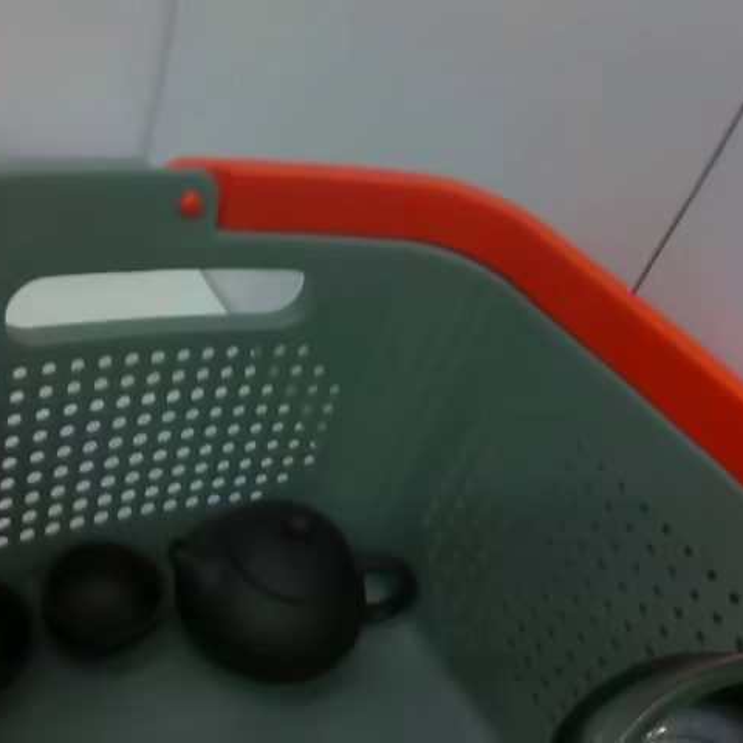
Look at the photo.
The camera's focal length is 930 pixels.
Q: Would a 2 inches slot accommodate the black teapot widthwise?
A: No
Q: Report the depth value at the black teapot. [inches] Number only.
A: 14.3
